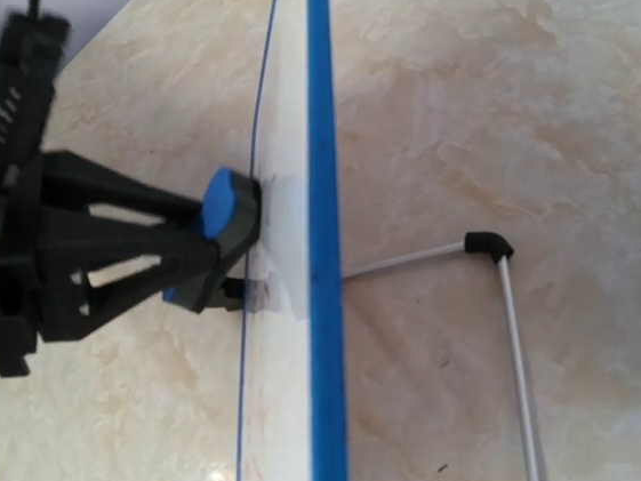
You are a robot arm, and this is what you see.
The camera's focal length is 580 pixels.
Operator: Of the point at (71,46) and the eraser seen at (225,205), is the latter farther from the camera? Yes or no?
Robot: no
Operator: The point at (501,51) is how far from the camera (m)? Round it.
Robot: 0.34 m
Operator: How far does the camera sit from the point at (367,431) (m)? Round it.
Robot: 0.28 m
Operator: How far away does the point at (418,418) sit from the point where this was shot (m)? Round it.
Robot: 0.27 m
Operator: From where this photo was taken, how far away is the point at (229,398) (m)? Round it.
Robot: 0.32 m
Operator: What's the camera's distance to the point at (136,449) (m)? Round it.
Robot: 0.34 m
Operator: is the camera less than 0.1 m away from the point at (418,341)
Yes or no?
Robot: no
